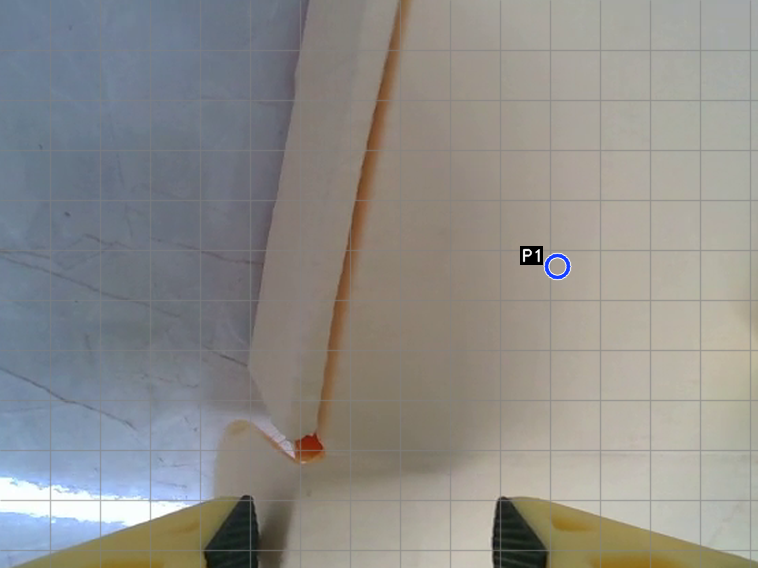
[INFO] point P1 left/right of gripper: Right
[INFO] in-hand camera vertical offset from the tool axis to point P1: 3.9 centimetres up
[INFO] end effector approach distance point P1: 2.4 centimetres
